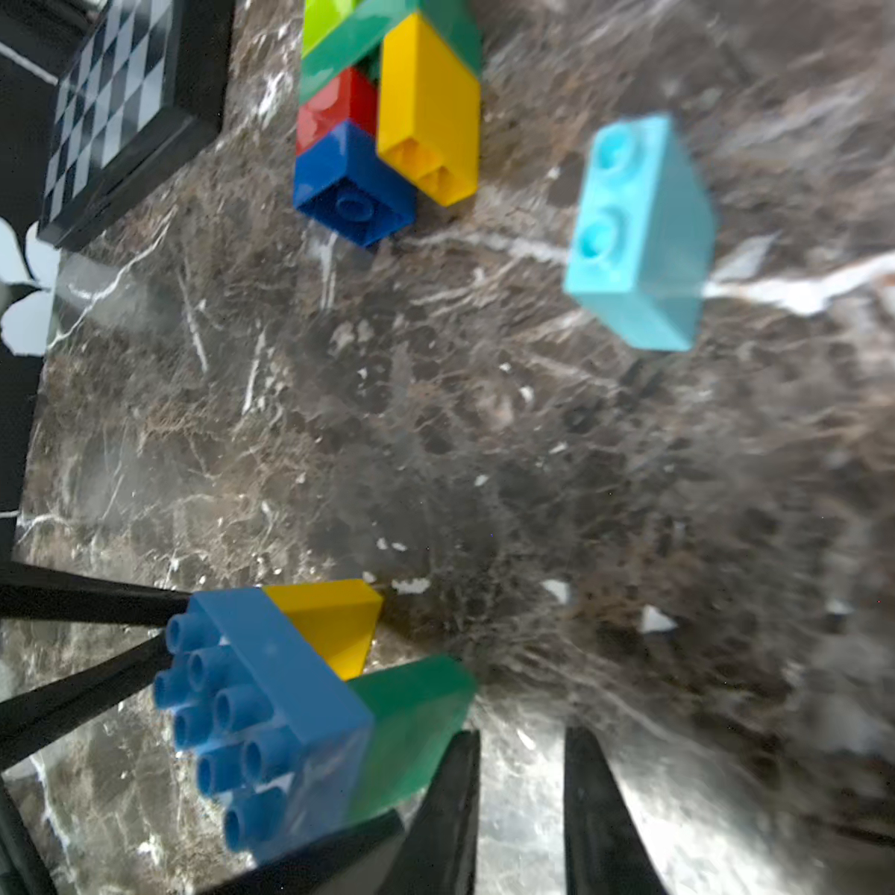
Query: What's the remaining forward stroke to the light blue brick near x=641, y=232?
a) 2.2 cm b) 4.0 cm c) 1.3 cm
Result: b)
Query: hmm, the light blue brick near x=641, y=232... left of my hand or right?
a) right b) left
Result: a)
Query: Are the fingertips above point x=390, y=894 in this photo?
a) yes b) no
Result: a)
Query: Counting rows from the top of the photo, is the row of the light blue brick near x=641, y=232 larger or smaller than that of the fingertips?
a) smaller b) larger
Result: a)
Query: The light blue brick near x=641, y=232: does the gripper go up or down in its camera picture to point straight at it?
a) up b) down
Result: a)
